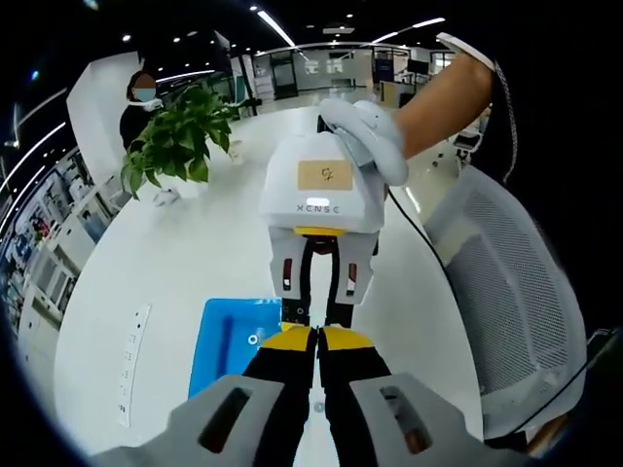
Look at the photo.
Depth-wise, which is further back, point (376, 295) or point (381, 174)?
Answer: point (376, 295)
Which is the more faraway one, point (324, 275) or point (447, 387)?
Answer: point (324, 275)
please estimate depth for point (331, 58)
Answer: approx. 4.090 m
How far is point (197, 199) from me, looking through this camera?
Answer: approx. 0.570 m
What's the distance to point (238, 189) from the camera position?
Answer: approx. 0.575 m
